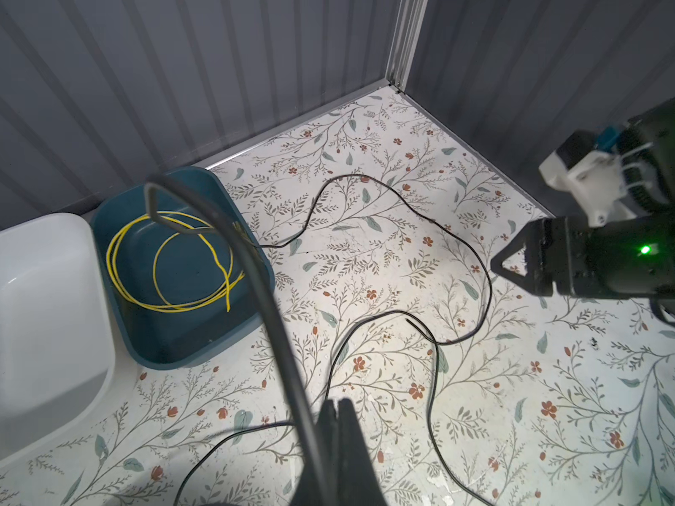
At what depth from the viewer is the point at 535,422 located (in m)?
0.341

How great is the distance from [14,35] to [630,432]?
80.0cm

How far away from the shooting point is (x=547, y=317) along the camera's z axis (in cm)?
40.5

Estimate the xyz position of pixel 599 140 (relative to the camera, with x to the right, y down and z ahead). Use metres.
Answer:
(0.230, -0.092, 0.250)

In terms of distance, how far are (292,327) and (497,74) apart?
1.777 feet

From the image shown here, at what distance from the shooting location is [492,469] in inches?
12.49

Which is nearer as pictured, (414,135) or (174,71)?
(174,71)

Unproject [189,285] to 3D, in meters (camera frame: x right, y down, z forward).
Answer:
(-0.203, 0.042, 0.388)

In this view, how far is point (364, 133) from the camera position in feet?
1.826

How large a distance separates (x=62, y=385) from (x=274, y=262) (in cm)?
27.4

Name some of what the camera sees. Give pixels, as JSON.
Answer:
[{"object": "yellow wire coil", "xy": [193, 307]}, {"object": "teal tub", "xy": [193, 346]}]

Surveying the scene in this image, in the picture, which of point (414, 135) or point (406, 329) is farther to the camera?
point (414, 135)

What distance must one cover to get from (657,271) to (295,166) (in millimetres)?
456

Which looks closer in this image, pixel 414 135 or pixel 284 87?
pixel 284 87

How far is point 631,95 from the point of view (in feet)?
1.277

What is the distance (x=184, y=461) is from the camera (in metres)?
0.301

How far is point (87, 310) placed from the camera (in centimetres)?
36.0

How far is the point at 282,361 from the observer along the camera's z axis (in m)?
0.069
